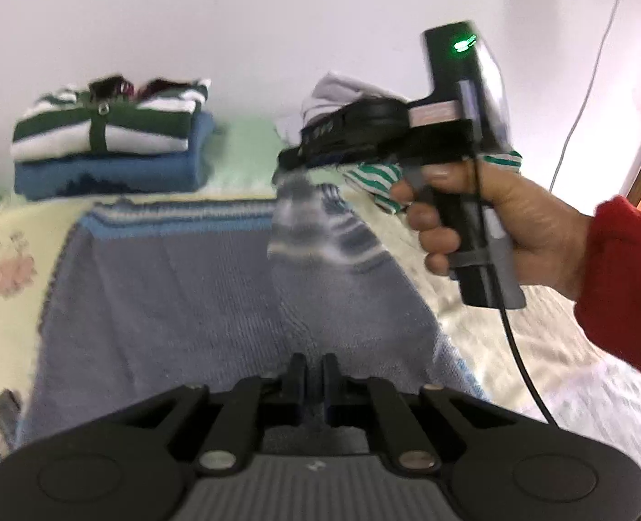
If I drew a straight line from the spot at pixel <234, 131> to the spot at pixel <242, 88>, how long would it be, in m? 0.074 meters
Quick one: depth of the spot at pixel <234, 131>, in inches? 19.7 inches
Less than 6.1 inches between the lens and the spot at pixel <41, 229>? no
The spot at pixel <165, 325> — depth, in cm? 20.2 centimeters
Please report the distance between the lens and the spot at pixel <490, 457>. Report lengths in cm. 5.4 centimeters
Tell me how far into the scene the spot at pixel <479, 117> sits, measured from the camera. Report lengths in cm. 15.9 centimeters
